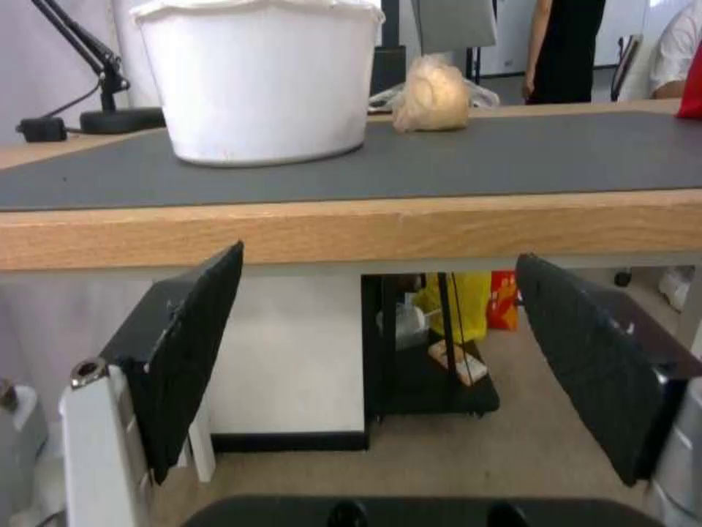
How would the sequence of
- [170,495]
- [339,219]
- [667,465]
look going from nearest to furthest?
[667,465] < [339,219] < [170,495]

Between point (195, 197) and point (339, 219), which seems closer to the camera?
point (339, 219)

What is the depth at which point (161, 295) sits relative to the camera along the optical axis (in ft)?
0.32

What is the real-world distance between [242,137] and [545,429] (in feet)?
4.01

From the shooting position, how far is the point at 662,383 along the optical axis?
71mm

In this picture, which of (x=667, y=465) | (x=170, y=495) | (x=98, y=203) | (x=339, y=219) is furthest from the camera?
(x=170, y=495)

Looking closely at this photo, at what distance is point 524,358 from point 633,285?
933 millimetres

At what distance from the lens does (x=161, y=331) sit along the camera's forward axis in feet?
0.28

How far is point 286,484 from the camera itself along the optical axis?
3.400ft

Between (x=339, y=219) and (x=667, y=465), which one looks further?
(x=339, y=219)

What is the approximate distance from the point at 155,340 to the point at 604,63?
11.319ft

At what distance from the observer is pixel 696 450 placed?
0.07 m

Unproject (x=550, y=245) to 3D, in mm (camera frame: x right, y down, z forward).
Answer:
(115, -8, 203)

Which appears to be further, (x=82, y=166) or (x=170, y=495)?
(x=170, y=495)

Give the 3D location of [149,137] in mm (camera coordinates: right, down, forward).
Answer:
(-300, -141, 526)

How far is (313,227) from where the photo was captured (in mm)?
206

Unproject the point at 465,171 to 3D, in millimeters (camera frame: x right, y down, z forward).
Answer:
(86, -52, 265)

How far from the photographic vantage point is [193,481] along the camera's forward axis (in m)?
1.05

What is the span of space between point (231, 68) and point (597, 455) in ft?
4.17

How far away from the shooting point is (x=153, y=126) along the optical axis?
66.4 centimetres

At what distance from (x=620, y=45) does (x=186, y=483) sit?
2.68m

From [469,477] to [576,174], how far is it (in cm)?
94.9

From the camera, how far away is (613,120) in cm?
46.8
